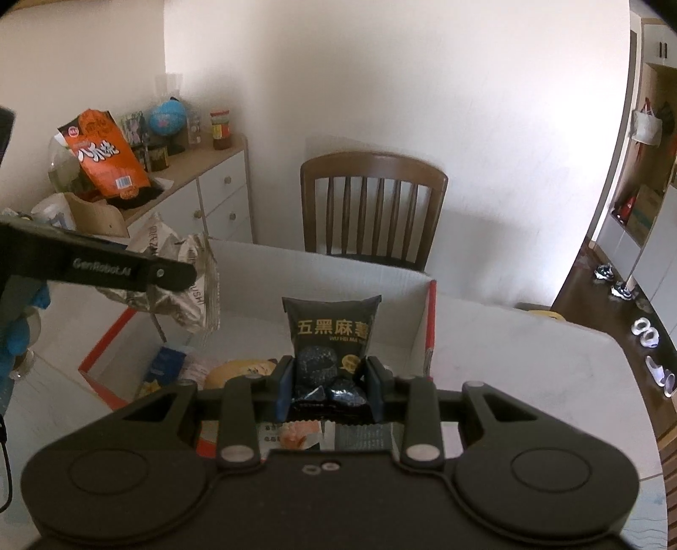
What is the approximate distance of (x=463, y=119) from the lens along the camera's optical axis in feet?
2.602

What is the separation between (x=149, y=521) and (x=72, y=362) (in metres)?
0.433

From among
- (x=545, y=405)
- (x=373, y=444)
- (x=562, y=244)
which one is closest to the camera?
(x=373, y=444)

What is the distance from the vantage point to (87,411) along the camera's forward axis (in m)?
0.268

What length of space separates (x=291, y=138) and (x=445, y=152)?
0.504 m

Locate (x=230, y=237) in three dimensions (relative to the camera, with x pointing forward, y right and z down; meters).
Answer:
(1.045, -0.346, -0.182)

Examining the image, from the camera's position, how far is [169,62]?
2.724 feet

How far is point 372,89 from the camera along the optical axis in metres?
0.806

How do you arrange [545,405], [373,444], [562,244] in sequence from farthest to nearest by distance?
[562,244]
[545,405]
[373,444]

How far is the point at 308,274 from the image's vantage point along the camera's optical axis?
1.098ft

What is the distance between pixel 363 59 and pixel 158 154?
67.6 centimetres

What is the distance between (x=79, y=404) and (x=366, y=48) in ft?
3.424

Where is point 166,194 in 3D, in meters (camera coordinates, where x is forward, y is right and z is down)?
(0.666, -0.399, -0.231)

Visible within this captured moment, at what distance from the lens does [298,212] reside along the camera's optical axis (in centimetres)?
113.6

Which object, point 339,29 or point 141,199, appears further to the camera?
point 339,29

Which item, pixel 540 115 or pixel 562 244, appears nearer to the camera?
pixel 540 115

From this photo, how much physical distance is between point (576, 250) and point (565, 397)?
0.942m

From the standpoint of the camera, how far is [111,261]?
123 mm

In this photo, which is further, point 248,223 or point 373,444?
point 248,223

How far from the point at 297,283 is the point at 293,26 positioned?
0.885 m

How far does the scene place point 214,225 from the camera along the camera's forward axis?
0.922 m

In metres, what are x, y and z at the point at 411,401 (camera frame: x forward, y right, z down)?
(0.081, 0.022, 0.031)

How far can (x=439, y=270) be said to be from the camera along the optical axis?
1147 mm
